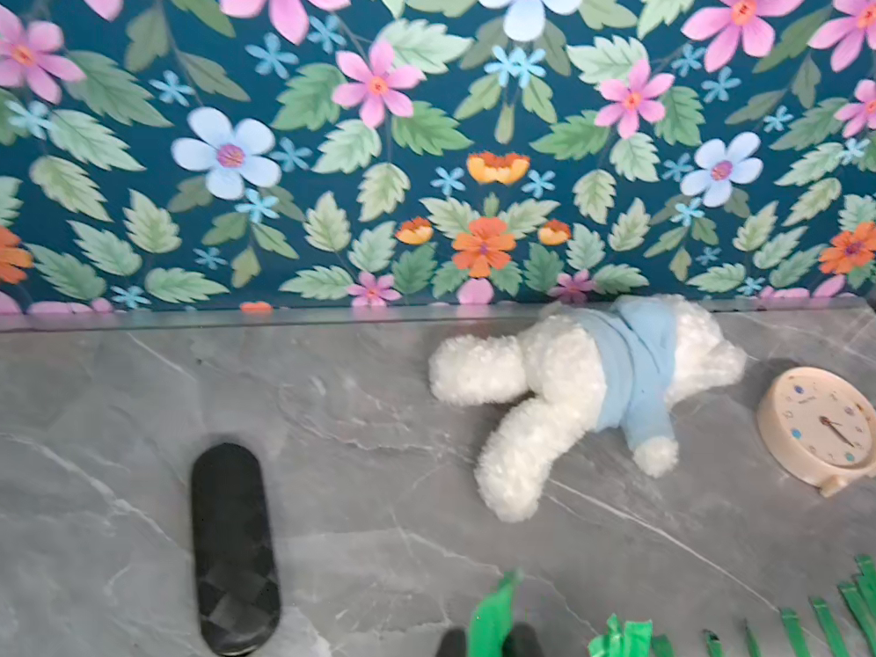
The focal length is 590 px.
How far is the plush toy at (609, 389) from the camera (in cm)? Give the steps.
Real size ≈ 24.7 cm
Opposite edges: (500, 424), (738, 348)
Size in the image = √((738 − 500)² + (424 − 348)²) = 250 px
Distance = focal length × real size ÷ size in the image = 590 × 24.7 ÷ 250 = 58.3 cm
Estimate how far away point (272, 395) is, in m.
0.594
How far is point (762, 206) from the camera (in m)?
0.685
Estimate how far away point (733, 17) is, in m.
0.508
